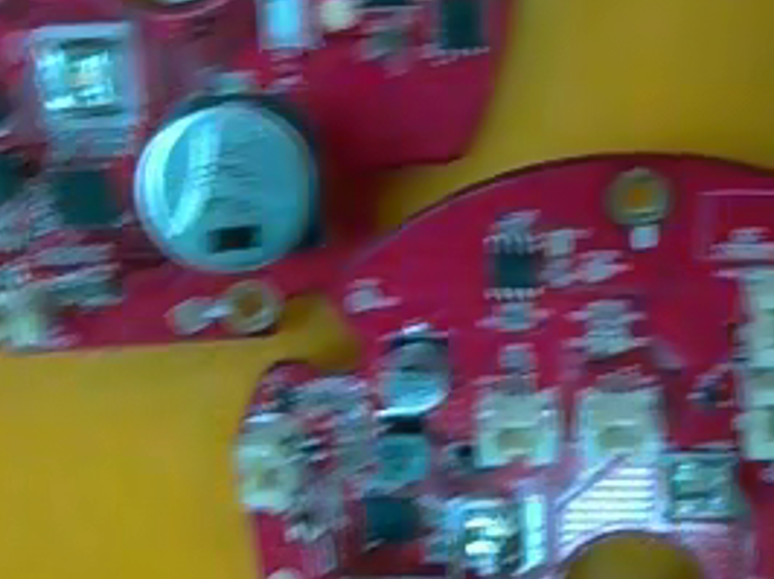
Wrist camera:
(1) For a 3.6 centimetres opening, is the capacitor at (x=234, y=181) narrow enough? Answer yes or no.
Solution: yes
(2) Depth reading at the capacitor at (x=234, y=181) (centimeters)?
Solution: 11.0
